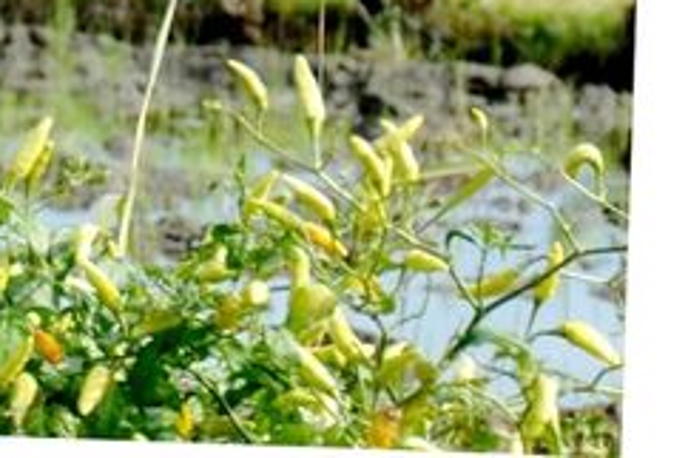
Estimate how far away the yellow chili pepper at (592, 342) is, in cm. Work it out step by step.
Endpoints: (559, 322), (621, 363)
Physical size ~ 6.0 cm
Size in pixels = sqrt((621 - 559)**2 + (363 - 322)**2) = 74 px
Focal length ~ 7050 px
Depth = focal length * physical size / size in pixels = 7050 * 6.0 / 74 = 571.6 cm
